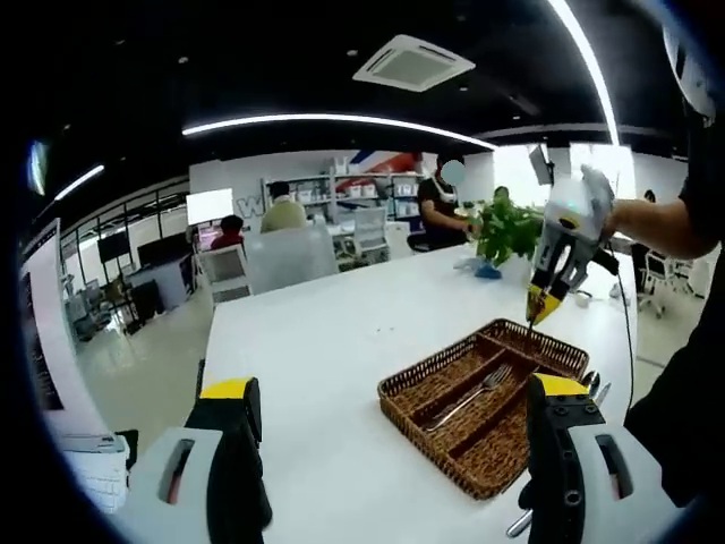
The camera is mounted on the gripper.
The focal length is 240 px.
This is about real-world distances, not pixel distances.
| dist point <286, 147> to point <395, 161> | 97.8 in |
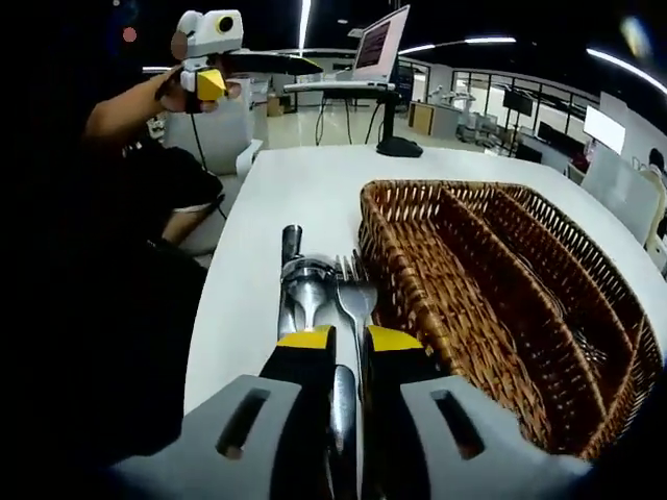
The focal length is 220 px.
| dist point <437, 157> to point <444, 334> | 17.9 in |
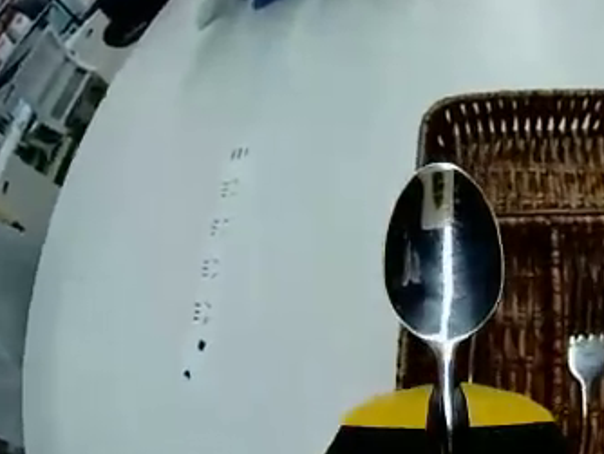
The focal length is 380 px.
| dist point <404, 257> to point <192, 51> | 25.2 in |
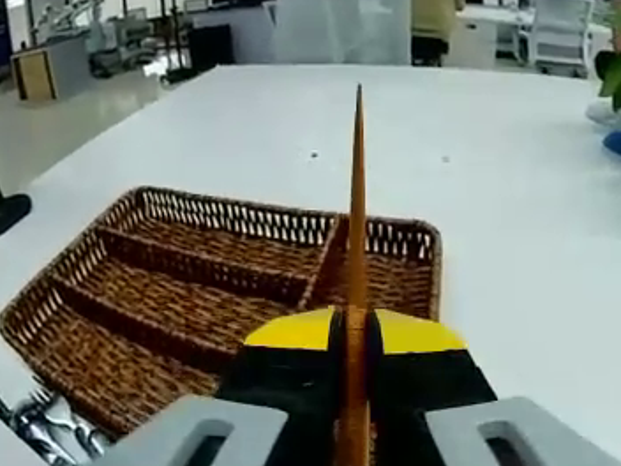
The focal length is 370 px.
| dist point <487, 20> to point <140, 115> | 104.6 in |
